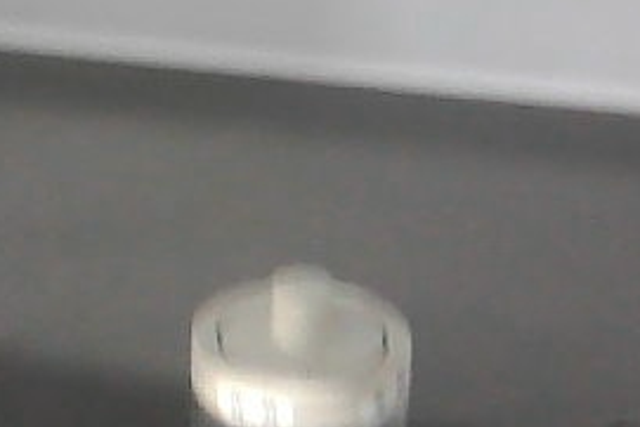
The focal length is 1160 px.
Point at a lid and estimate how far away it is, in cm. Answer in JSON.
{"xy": [301, 352], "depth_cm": 40.7}
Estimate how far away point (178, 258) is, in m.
0.65
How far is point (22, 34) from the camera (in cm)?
104.2
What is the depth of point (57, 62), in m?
1.00
